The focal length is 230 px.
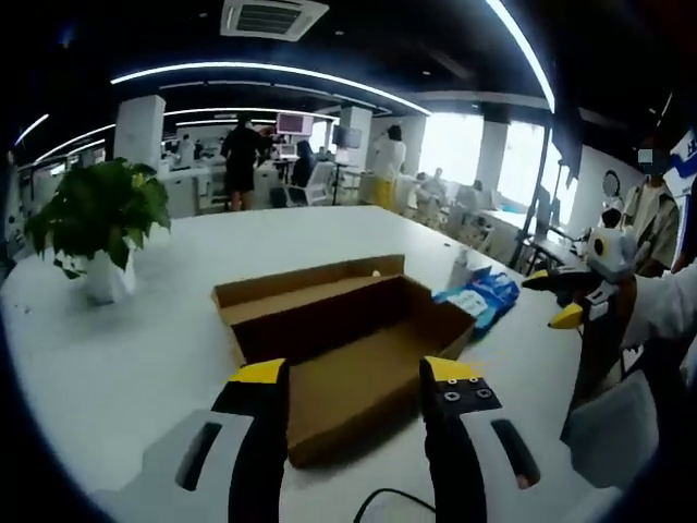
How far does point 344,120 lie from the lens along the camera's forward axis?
5.472 meters

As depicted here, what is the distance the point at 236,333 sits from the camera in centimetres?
22.8

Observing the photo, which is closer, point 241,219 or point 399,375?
point 399,375

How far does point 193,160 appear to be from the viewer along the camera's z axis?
12.188ft

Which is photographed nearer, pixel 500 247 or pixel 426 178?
pixel 500 247

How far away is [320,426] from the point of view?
20.8 cm

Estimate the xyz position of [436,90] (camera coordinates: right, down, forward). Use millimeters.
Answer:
(1628, -3459, 3584)

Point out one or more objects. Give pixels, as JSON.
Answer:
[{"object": "table", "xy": [131, 360]}]

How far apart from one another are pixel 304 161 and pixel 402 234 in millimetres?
2181

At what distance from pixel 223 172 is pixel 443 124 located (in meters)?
4.831

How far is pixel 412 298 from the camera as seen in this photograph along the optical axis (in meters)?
0.378

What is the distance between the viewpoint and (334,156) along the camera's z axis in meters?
3.714

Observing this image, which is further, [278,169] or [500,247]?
[278,169]

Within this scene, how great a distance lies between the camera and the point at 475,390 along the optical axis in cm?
6.2

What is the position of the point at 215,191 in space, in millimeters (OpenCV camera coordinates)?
(-1851, -887, 2490)

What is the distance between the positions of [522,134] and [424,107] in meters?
2.430

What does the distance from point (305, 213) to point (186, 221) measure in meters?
0.525

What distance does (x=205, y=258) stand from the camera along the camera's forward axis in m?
0.505
